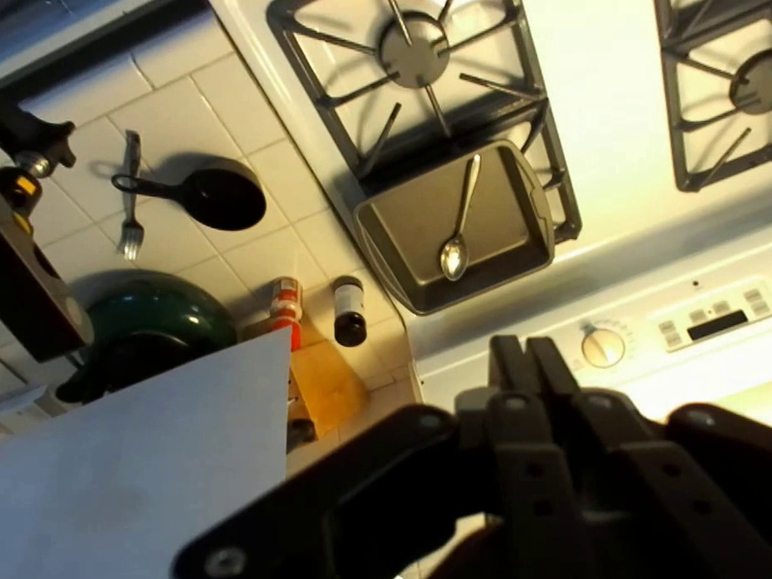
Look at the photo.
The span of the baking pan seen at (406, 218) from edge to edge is 9.7 in.
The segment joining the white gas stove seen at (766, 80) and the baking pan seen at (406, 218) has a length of 19.4 in.
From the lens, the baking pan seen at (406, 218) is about 32.7 in away.
